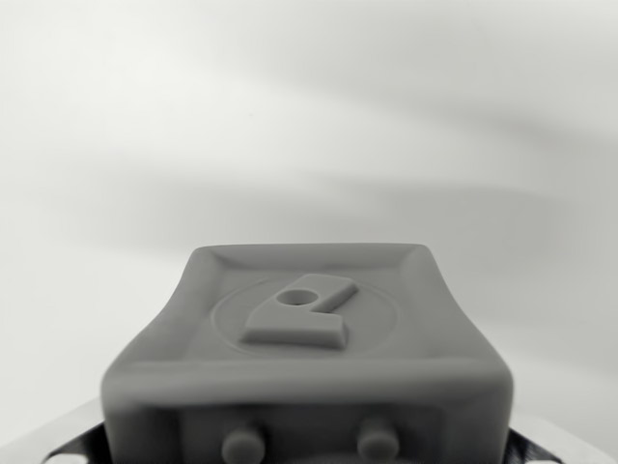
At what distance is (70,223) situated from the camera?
21.6cm

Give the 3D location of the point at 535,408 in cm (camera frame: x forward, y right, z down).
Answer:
(23.9, 10.6, 8.5)

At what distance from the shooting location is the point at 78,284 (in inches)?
8.81

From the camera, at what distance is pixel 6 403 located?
0.242 m

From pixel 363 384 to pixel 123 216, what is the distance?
17.3 cm

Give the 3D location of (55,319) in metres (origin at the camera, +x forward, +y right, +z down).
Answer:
(0.229, -0.121, 0.040)

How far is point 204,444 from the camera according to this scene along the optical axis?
0.073m

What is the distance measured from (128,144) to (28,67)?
48mm

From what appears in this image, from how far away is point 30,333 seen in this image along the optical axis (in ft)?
0.758

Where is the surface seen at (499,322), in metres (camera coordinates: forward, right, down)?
(0.226, 0.084, 0.041)

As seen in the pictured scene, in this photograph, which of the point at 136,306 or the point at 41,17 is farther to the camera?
the point at 136,306

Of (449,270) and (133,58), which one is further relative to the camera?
(449,270)

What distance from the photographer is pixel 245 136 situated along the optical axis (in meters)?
0.204

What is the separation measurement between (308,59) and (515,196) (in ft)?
0.341

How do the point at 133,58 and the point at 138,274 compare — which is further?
the point at 138,274

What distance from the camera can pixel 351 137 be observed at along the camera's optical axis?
20.4cm

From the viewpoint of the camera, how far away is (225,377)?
0.070 meters

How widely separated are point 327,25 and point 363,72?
2.3 centimetres

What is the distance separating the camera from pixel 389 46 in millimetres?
194

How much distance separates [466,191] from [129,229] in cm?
14.7
